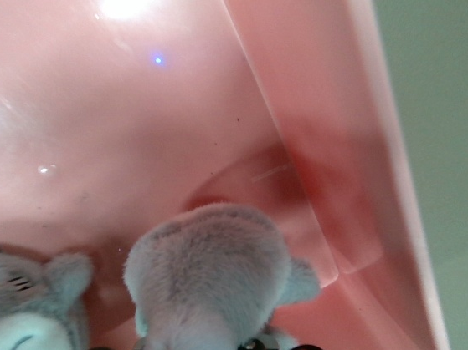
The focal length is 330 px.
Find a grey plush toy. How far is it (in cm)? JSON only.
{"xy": [208, 276], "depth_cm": 12.3}
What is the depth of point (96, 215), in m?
0.17
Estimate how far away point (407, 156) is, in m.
0.18
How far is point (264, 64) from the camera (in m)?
0.14
